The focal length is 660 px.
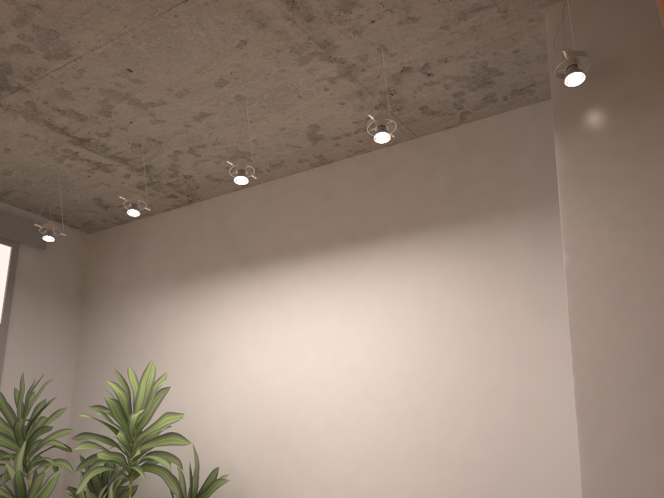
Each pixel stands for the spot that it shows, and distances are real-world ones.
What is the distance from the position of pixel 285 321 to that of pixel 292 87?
142cm

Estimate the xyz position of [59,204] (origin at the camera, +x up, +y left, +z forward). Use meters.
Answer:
(0.33, 2.03, 4.95)

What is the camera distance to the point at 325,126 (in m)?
3.84

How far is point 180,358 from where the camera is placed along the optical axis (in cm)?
452

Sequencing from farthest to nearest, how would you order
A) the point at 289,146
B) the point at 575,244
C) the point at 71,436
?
1. the point at 71,436
2. the point at 289,146
3. the point at 575,244

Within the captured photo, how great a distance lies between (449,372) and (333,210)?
1294mm

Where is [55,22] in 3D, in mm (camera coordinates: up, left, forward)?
(999, 1229, 3015)

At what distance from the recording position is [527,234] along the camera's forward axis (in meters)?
3.40

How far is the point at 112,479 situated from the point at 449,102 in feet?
9.90

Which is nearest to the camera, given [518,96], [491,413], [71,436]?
[491,413]

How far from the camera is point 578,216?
2.54m

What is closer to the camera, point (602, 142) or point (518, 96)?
point (602, 142)

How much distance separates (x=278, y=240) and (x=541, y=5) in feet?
6.95

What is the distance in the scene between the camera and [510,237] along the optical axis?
11.3 ft

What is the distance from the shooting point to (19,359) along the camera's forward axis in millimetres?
4770

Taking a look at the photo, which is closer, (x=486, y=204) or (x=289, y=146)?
(x=486, y=204)

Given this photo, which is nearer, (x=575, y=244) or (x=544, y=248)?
(x=575, y=244)

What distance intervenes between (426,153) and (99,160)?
2067 mm

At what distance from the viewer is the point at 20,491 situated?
3699 millimetres

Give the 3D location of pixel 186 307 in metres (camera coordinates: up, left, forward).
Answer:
(-0.41, 1.02, 4.63)

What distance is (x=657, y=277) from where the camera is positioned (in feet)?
7.63

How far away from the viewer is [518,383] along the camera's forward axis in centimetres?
319

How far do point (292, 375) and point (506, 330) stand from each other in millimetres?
1337
